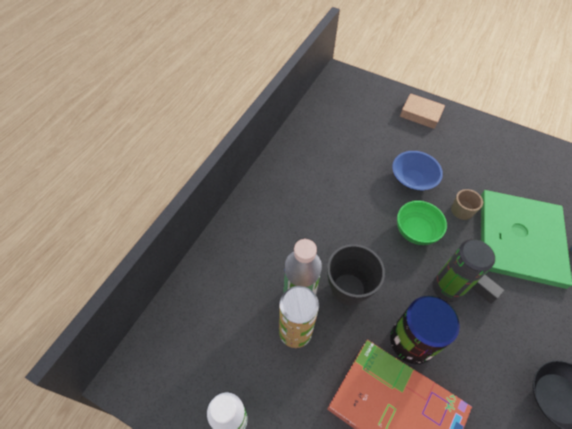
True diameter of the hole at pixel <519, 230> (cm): 3.0
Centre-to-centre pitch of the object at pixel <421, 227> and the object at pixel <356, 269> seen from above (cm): 18.3
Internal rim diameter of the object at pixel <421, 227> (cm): 8.5
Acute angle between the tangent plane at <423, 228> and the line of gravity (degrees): 90
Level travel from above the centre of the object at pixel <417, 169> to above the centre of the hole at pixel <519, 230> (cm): 21.7
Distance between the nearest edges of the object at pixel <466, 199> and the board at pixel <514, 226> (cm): 1.4
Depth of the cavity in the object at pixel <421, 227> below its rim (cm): 3.0
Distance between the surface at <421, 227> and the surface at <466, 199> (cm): 11.5
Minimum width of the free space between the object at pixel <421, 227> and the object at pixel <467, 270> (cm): 5.0
